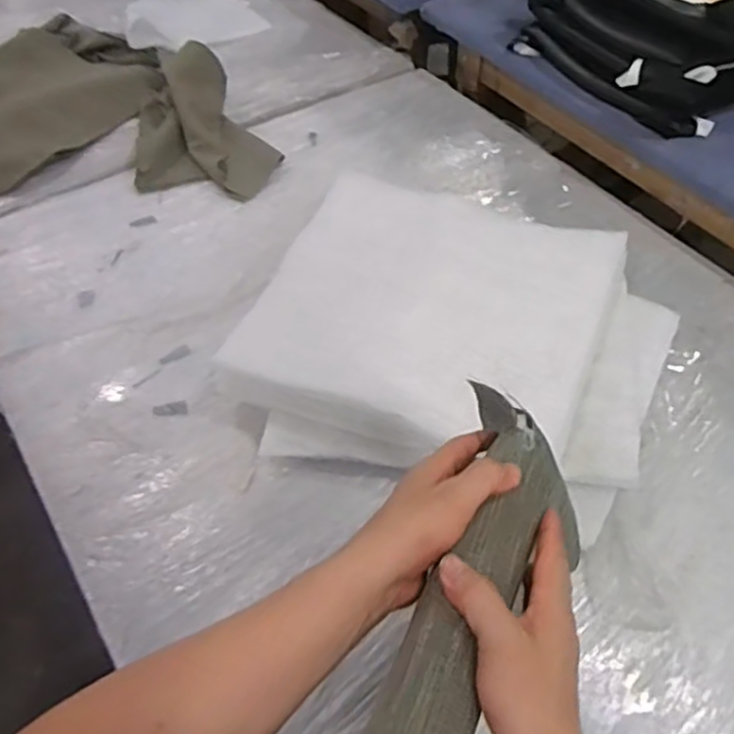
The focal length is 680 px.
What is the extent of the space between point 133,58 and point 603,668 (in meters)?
1.656

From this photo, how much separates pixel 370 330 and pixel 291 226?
1.381ft

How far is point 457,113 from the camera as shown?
5.235ft

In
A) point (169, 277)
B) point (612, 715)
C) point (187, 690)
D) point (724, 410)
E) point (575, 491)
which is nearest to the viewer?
point (187, 690)

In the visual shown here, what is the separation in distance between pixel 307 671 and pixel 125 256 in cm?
104.1

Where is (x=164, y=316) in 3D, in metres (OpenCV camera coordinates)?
(-0.353, -0.089, 1.203)

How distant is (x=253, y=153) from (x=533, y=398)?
0.882 metres

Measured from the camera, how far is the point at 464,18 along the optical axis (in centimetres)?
167.9

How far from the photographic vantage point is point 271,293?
1080 mm

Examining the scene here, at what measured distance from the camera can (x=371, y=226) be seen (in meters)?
1.164

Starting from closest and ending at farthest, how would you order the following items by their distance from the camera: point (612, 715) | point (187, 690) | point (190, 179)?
point (187, 690) < point (612, 715) < point (190, 179)

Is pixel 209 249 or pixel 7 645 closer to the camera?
pixel 209 249

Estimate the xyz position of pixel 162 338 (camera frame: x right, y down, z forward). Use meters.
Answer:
(-0.348, -0.050, 1.171)

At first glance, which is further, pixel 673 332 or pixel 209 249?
pixel 209 249

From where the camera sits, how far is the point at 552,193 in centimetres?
141.9

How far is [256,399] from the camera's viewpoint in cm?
104.3

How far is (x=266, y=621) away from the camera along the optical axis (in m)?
0.438

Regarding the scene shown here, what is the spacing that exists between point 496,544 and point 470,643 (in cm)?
7.1

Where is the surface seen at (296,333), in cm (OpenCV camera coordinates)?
(-10.7, -5.2, 104.2)

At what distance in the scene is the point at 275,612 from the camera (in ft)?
1.447

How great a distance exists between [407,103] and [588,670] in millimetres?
1253

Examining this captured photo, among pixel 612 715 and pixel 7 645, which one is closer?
pixel 612 715

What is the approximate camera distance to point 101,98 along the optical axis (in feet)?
5.097
